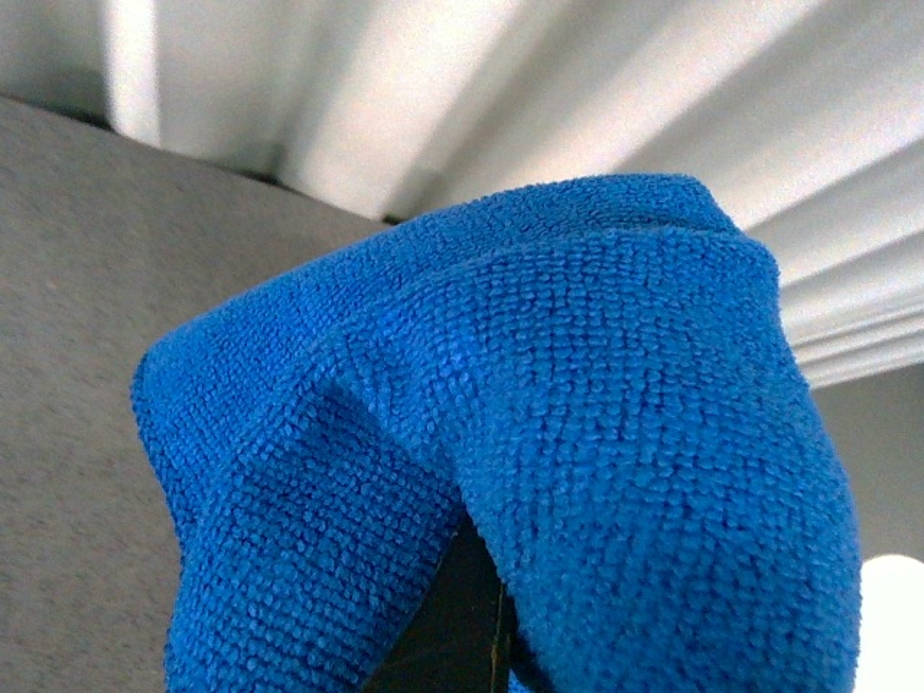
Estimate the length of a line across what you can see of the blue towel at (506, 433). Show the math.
Real span ≈ 11.9 cm
Endpoints: (140, 433), (826, 433)
Span in pixels = 826 − 140 = 686 px
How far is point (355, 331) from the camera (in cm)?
9.0
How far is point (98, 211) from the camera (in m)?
0.460
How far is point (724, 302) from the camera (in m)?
0.086
